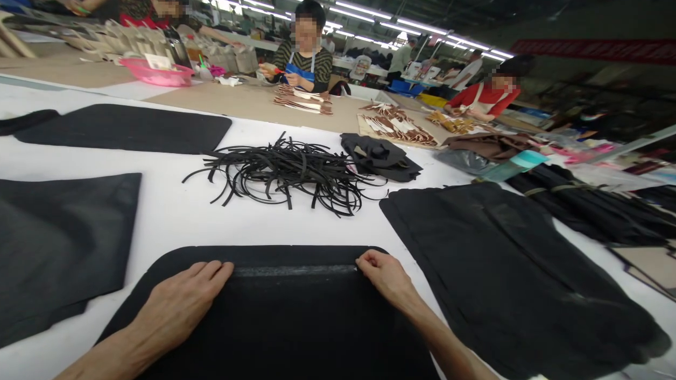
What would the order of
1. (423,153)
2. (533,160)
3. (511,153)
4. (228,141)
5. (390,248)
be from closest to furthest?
(390,248), (228,141), (533,160), (511,153), (423,153)

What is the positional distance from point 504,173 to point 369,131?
627mm

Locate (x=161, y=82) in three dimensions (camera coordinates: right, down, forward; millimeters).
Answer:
(-830, -674, 679)

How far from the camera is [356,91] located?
185.7 cm

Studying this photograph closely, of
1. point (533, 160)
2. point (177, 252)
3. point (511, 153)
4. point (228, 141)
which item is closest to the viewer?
point (177, 252)

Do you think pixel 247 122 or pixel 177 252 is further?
pixel 247 122

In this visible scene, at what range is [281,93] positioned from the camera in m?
1.016

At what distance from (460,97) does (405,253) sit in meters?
2.034

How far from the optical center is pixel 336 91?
1.727 meters

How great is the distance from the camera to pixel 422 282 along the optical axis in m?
0.365

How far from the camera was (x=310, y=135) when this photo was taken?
2.289 ft

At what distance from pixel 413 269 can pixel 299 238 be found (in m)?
0.257

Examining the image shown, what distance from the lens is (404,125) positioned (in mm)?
994

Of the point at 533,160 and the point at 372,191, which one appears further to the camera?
the point at 533,160

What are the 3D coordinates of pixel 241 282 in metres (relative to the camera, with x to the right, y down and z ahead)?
(-0.161, 0.201, 0.270)

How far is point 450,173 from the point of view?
79.0 centimetres

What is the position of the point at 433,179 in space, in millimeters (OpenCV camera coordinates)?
(379, -57, 709)

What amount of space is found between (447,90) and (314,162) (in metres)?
7.263

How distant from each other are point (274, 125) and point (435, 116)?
1.308 m

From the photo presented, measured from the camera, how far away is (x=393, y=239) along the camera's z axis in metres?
0.418

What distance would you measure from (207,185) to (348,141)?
1.819 ft

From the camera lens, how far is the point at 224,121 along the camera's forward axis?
1.974 feet

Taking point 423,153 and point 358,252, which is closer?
point 358,252
